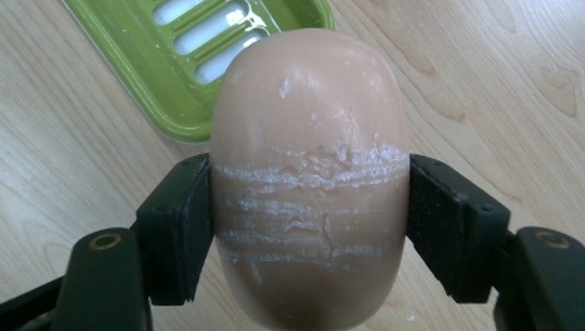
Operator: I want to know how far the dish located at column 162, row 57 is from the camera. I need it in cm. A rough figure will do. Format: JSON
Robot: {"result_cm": 16}
